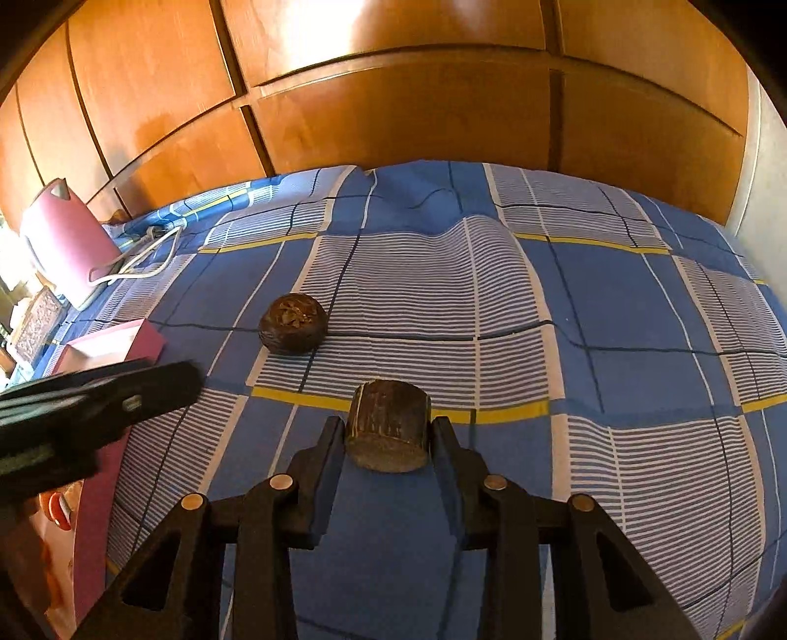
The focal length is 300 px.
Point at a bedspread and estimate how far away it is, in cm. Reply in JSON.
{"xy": [614, 305], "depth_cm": 15.9}
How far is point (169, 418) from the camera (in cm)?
15.9
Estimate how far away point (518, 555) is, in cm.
5.0
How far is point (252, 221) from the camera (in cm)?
29.7
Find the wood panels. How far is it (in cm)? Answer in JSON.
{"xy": [404, 113], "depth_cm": 28.0}
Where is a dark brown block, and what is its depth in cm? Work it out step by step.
Location: (388, 426)
Edges: (346, 424), (428, 428)
Apparent size = √((428 - 346)² + (428 - 424)²) = 82 px
Actual size ≈ 3.0 cm
Depth = focal length · actual size / apparent size = 300 · 3.0 / 82 = 11.0 cm
